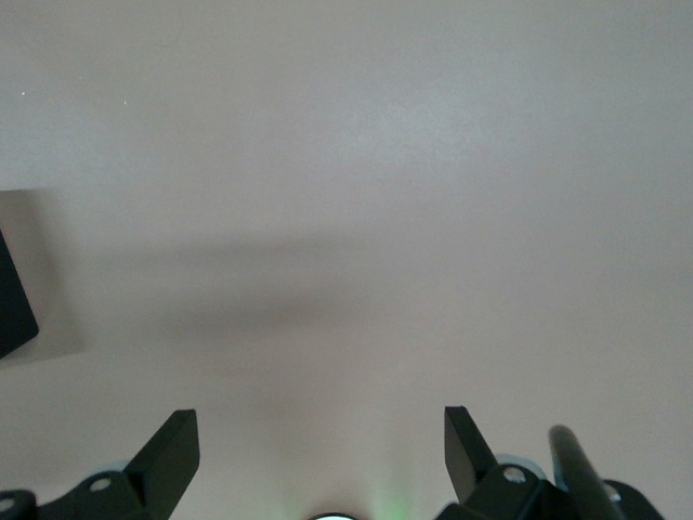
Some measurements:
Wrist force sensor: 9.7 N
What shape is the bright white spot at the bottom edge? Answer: Rounded, like an arc
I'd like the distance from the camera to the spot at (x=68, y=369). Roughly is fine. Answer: ~25 inches
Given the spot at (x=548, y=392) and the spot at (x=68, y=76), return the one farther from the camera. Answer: the spot at (x=548, y=392)
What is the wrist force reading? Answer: The wrist force sensor reads 9.7 N.
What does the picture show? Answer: A mostly bare, pale grey surface with soft shadows, two black gripper fingers at the bottom and part of a dark object at the left edge.
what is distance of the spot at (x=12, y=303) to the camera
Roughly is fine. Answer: ~23 inches
